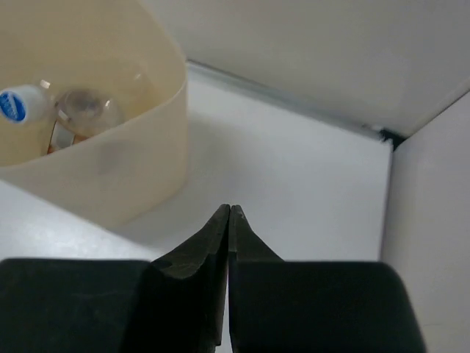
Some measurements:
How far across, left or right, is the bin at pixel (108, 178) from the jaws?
Left 129mm.
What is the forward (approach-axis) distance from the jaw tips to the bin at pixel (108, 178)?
~101mm.
